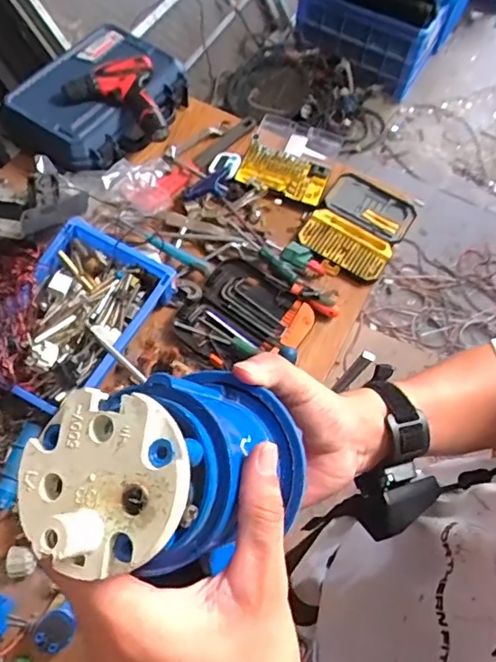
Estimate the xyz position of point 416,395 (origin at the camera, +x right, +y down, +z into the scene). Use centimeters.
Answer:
(12.8, 4.9, 38.7)

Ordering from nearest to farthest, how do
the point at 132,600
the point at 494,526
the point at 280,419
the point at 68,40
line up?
the point at 132,600
the point at 280,419
the point at 494,526
the point at 68,40

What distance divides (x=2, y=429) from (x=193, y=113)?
0.833 m

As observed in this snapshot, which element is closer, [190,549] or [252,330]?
[190,549]

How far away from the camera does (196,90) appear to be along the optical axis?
2557 mm

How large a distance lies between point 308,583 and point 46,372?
0.506m

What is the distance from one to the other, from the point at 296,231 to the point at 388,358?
0.879m

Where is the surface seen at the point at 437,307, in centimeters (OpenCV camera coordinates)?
(75.2, -9.5, 201.6)

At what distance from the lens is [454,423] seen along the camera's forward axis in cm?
38.8

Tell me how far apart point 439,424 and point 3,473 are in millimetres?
679

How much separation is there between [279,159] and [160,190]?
28.5cm

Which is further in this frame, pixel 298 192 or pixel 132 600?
pixel 298 192

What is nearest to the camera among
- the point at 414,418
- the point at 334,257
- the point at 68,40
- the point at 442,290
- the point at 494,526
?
the point at 494,526

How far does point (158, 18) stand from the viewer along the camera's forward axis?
7.124ft

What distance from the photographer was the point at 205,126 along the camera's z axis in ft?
4.071

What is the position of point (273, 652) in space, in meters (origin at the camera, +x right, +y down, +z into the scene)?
(0.010, 0.120, 0.191)

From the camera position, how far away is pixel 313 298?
0.988 meters

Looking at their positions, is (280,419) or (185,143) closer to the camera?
(280,419)

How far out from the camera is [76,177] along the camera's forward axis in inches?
42.24

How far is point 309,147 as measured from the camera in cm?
123.6

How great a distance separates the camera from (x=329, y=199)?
1.129 meters

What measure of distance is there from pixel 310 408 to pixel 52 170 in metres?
0.849

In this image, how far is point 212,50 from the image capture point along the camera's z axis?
2.407m
